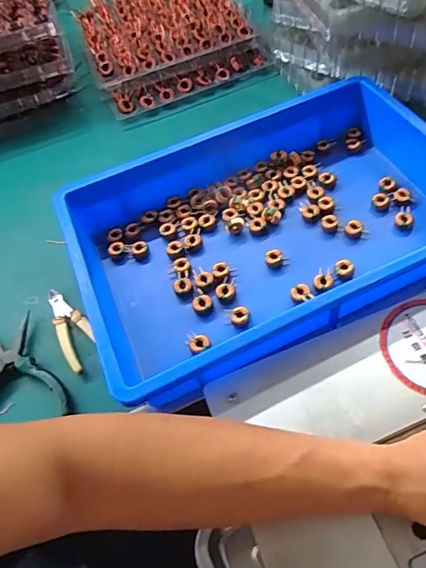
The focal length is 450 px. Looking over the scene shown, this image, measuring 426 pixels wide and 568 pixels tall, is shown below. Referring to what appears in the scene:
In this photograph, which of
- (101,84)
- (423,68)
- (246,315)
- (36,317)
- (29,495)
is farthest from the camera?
(101,84)

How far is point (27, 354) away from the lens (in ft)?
1.657

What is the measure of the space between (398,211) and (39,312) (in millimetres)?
443

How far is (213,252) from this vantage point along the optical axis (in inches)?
21.41

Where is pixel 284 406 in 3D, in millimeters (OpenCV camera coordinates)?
(64, 108, 399)

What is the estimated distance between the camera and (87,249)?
0.560 m

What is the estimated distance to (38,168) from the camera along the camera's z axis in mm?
714

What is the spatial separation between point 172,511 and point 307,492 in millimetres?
98

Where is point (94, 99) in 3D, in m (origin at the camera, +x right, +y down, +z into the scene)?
(-0.192, -0.301, 0.731)

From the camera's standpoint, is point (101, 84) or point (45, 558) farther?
point (101, 84)

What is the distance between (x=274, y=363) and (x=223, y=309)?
0.096 metres

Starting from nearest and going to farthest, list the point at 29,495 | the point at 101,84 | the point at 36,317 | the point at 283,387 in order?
the point at 29,495 → the point at 283,387 → the point at 36,317 → the point at 101,84

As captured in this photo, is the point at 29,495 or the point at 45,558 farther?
the point at 45,558

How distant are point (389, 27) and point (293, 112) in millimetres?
179

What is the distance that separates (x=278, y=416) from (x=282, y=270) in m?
0.180

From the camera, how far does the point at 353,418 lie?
38.5 centimetres

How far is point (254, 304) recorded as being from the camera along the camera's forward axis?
0.502 meters

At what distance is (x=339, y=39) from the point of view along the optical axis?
61.1 cm

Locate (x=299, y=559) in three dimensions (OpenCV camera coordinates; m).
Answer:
(0.065, 0.203, 0.337)

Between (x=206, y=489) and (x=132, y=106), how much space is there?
1.922 feet

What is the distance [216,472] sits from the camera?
329mm

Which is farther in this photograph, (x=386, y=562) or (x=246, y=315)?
(x=246, y=315)

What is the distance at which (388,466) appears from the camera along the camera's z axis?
1.053 feet
